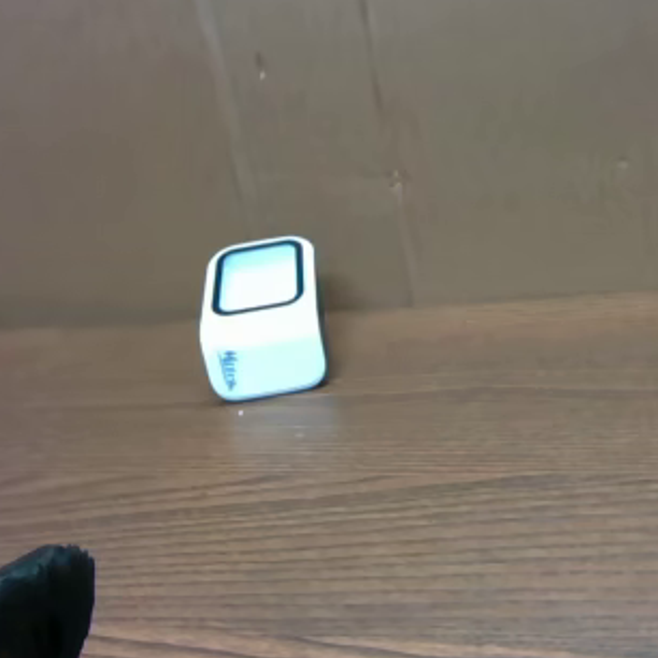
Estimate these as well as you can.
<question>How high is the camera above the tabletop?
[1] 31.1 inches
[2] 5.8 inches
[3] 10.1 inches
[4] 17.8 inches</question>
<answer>3</answer>
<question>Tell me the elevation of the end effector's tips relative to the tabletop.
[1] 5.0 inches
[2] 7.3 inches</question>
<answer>2</answer>
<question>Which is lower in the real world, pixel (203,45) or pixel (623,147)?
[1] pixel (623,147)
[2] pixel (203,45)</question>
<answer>1</answer>
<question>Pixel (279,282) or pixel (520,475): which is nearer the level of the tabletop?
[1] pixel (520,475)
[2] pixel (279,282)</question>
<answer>1</answer>
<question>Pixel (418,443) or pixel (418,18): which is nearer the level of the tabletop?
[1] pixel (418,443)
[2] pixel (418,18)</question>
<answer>1</answer>
